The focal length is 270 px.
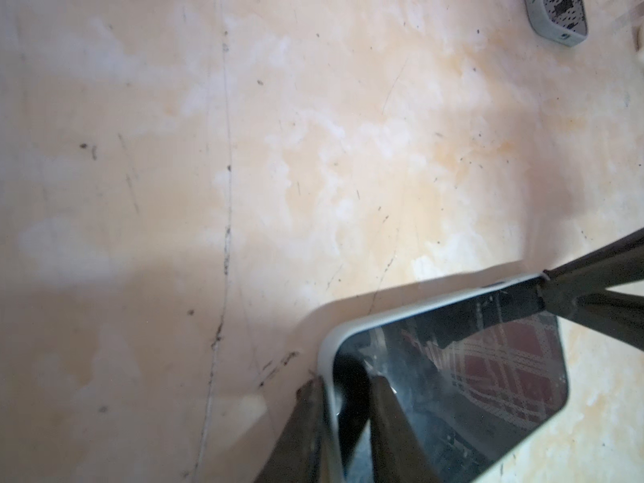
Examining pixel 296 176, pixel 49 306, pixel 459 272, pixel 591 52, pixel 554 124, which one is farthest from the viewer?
pixel 591 52

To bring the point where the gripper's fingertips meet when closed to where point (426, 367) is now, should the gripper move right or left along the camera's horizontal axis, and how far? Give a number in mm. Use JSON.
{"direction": "right", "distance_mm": 34}

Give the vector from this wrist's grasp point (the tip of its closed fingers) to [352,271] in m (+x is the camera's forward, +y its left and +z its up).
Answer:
(0.018, -0.005, 0.038)

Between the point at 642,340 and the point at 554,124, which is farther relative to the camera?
the point at 554,124

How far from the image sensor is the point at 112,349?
0.08m

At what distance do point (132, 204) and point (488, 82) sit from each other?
197 mm

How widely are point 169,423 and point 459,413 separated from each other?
0.11 m

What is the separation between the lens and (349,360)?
3.73 inches

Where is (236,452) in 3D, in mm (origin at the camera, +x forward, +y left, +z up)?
(90, 27, -63)

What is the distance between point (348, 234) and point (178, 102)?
0.241 feet

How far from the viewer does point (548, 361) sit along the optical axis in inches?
5.46

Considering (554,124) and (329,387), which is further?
(554,124)

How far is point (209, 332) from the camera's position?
0.09 m

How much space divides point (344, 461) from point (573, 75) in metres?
0.31

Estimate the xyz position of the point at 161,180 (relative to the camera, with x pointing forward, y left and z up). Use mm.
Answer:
(91, 50, 18)

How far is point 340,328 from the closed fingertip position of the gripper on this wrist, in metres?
0.02

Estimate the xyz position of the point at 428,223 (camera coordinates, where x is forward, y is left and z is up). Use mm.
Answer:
(130, -53, 8)

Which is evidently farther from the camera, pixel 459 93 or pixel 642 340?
pixel 459 93

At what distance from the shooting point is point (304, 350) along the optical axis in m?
0.10

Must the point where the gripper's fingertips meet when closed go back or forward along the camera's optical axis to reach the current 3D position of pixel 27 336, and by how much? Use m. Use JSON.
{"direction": "back", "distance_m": 0.018}

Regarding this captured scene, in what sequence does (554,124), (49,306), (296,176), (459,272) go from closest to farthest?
(49,306), (296,176), (459,272), (554,124)

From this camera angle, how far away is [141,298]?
3.37 inches

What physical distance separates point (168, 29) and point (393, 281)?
12.0 cm

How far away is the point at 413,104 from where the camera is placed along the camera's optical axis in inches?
5.32

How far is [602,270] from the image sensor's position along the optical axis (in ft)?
0.38

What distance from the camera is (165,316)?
8.7cm

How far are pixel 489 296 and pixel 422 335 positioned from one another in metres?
0.04
